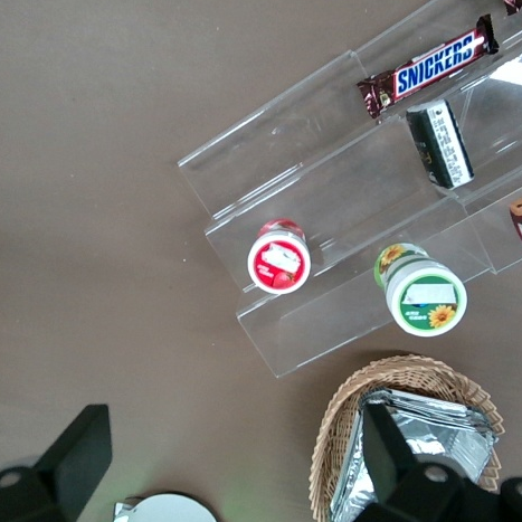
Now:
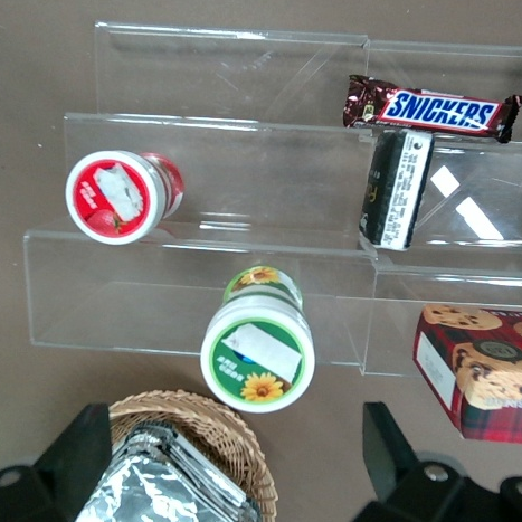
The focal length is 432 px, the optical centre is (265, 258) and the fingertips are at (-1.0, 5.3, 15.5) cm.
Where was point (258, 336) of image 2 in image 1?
[421, 288]
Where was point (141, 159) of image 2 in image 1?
[278, 231]
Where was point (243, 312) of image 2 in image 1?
[403, 281]
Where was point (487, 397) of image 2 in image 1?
out of view
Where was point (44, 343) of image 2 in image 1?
[283, 374]
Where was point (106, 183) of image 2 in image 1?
[271, 258]
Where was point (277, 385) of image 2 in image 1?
[448, 308]
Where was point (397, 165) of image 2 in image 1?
[433, 132]
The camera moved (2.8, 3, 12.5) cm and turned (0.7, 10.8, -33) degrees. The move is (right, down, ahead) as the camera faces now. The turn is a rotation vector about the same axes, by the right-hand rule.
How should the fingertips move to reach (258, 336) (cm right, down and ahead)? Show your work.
In image 1: (421, 288)
Lens distortion: small
With the camera's turn undone = (421, 288) rotated by (-0.7, -10.8, 33) degrees = (298, 346)
Parallax in x = 298 − 258 = 40 px
Pixels from centre = 298 − 265 = 33 px
Depth = (focal length × move right − pixels from centre × move ahead) / parallax = (432 × 2.8 − 33 × 12.5) / 40 = (1209.6 − 412.5) / 40 = 797.1 / 40 = 19.9 cm
Right of the camera = (x − centre x) × depth / focal length = (258 − 265) × 19.9 / 432 = -0.3 cm
Down from the camera = (y − centre y) × depth / focal length = (336 − 258) × 19.9 / 432 = 3.6 cm
Offset = (right, down, depth) − fingertips = (-0.3, 3.6, 19.9) − (-1.0, 5.3, 15.5) = (0.7, -1.7, 4.4) cm
If I closed now, would that point be between the fingertips? no
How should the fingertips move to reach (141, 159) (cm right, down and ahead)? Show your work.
In image 1: (278, 231)
Lens distortion: small
With the camera's turn undone = (278, 231) rotated by (-0.7, -10.8, 33) degrees = (212, 224)
Parallax in x = 212 − 141 = 71 px
Pixels from centre = 212 − 265 = -53 px
Depth = (focal length × move right − pixels from centre × move ahead) / parallax = (432 × 2.8 − (-53) × 12.5) / 71 = (1209.6 − (-662.5)) / 71 = 1872.1 / 71 = 26.4 cm
Right of the camera = (x − centre x) × depth / focal length = (141 − 265) × 26.4 / 432 = -7.6 cm
Down from the camera = (y − centre y) × depth / focal length = (159 − 258) × 26.4 / 432 = -6.0 cm
Offset = (right, down, depth) − fingertips = (-7.6, -6.0, 26.4) − (-1.0, 5.3, 15.5) = (-6.6, -11.3, 10.9) cm
If I closed now, would that point be between the fingertips? no
